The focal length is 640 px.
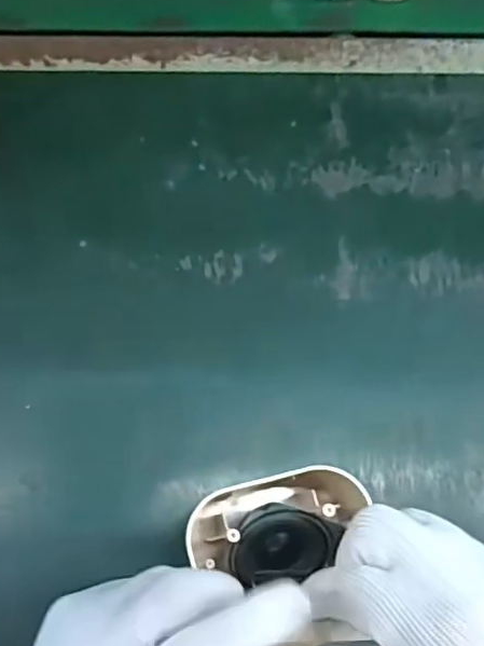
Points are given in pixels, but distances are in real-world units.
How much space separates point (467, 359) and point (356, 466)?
9.2 centimetres

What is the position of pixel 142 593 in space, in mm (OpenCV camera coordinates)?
(-42, 115, 254)

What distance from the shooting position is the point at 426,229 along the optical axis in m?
0.405

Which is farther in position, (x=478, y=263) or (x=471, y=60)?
(x=471, y=60)

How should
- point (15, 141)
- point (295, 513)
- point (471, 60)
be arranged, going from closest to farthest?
point (295, 513), point (15, 141), point (471, 60)

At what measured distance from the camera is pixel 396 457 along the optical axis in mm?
361

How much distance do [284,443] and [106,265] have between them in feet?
0.482

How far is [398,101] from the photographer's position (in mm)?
431

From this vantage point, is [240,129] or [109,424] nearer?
[109,424]

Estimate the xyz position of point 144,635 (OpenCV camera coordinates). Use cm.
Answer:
(-3.9, 12.6, 23.9)

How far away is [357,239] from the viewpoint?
39.8cm

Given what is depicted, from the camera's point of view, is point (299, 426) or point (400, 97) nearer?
point (299, 426)

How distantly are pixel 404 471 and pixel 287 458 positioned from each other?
0.218 ft

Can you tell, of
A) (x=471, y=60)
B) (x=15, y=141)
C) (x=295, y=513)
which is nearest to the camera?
(x=295, y=513)

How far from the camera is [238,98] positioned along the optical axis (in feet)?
1.383

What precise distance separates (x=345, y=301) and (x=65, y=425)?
0.583 feet

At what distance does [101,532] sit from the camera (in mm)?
325

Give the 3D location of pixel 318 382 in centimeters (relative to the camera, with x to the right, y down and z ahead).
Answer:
(4.3, 3.6, 37.0)

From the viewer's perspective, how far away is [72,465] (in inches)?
13.27

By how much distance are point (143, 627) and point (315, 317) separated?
0.203 meters

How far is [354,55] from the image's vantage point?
1.456 ft

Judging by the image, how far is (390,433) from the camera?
36.6 centimetres

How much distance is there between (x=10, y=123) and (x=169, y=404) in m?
0.203
